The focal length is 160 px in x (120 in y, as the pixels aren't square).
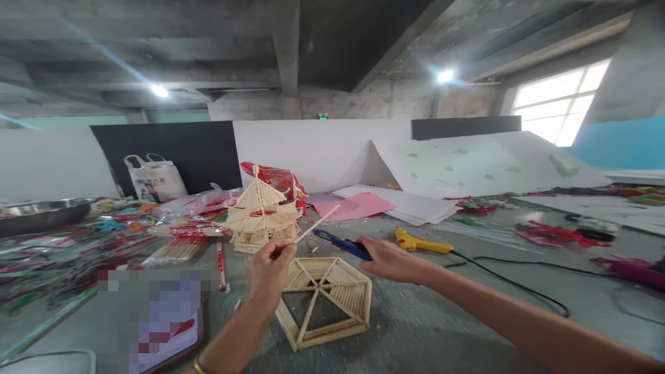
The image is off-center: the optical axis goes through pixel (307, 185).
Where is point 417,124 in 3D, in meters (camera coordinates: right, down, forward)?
(0.716, -0.529, 1.066)

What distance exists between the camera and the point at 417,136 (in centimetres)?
109.3

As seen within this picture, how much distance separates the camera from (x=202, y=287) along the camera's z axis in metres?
0.326

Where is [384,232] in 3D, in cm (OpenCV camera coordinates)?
(24.1, 19.2, 50.8)

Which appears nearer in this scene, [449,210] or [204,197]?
[449,210]

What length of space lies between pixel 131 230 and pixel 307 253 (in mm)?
672

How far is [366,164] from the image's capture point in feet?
3.525

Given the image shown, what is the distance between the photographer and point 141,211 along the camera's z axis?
0.757m

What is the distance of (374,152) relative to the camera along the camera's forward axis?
1038 millimetres

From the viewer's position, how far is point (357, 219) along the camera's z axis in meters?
0.609

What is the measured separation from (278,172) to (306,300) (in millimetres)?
701

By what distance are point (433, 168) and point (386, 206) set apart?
55.0 cm

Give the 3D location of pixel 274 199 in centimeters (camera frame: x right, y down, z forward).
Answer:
(-8.7, 4.9, 43.0)

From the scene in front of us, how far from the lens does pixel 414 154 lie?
0.997 meters

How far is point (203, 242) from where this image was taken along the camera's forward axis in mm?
487

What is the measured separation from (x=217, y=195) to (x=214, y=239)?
43.2 centimetres

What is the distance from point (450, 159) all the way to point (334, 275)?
1.131 metres

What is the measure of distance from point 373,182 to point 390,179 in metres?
0.106

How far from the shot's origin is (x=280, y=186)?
29.65 inches
